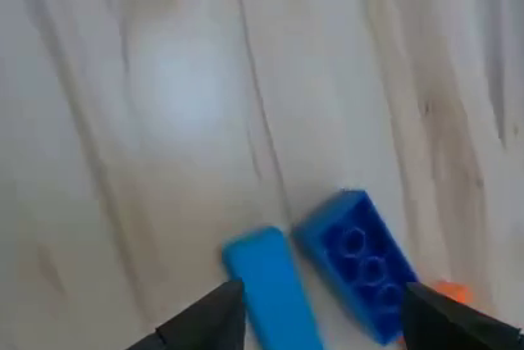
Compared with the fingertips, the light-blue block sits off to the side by 0.015 m left.
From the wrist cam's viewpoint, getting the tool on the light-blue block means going down.
